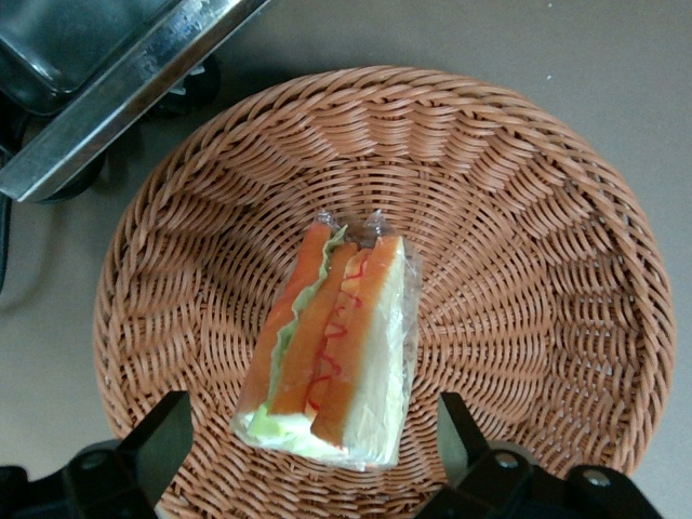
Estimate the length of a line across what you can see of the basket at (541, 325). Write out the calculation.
Real size ≈ 28.0 cm
Opposite edges: (96, 292), (669, 292)
Size in pixels = 669 - 96 = 573 px
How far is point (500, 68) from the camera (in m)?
0.231
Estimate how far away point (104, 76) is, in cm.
16.1
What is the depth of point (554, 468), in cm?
24.1
